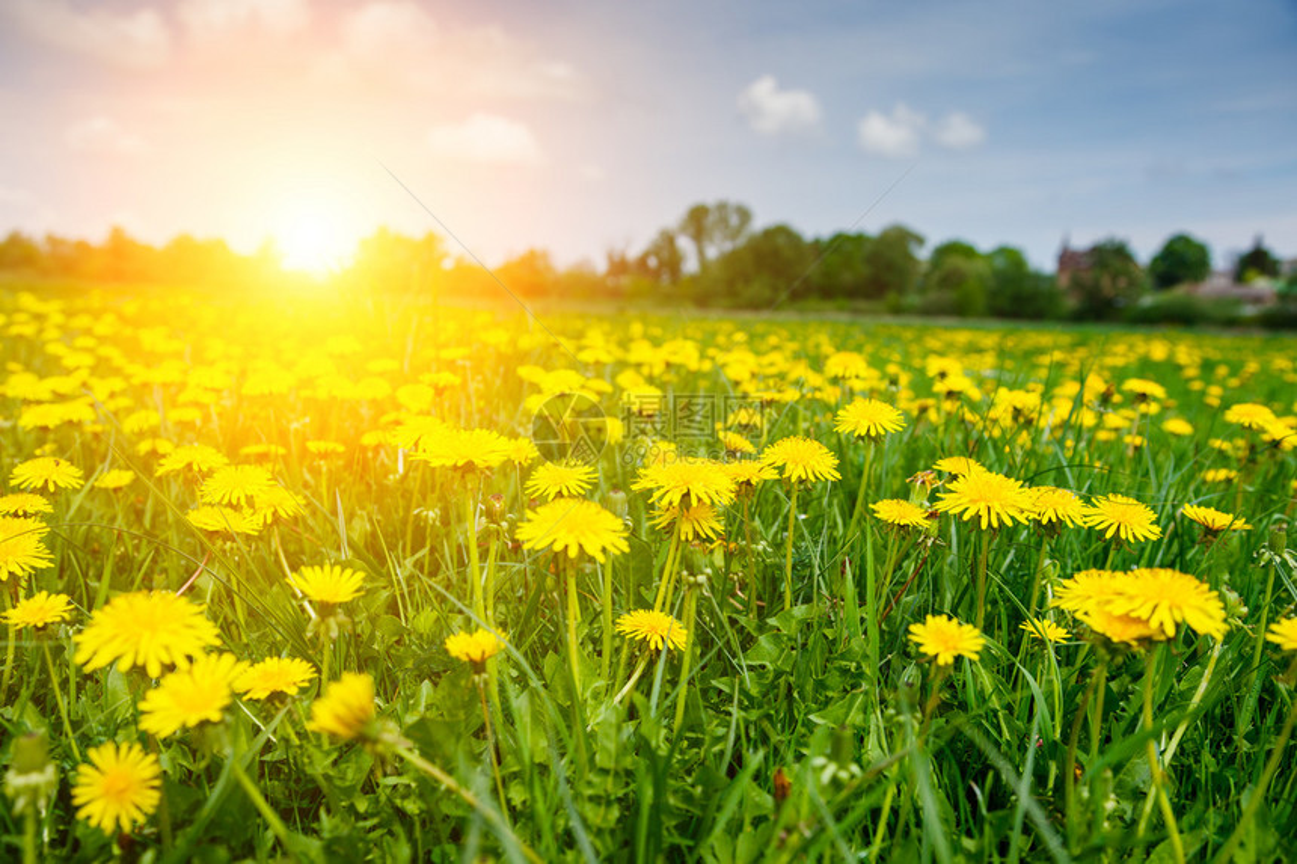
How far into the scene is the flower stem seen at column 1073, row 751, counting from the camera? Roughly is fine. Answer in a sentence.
From the viewpoint of this photo, the flower stem seen at column 1073, row 751 is 28 centimetres away.

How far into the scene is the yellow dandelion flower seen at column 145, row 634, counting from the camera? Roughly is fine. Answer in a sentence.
From the viewpoint of this photo, the yellow dandelion flower seen at column 145, row 634 is 27 centimetres away.

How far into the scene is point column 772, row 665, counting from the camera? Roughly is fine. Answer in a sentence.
From the viewpoint of this photo, point column 772, row 665 is 31 centimetres away.

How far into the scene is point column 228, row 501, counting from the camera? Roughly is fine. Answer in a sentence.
From the viewpoint of this photo, point column 228, row 501 is 32 centimetres away.

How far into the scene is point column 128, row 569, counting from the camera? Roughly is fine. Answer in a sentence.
From the viewpoint of this photo, point column 128, row 569 is 36 centimetres away.

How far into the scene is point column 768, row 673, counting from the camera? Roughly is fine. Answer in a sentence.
From the viewpoint of this photo, point column 768, row 673 is 31 centimetres away.

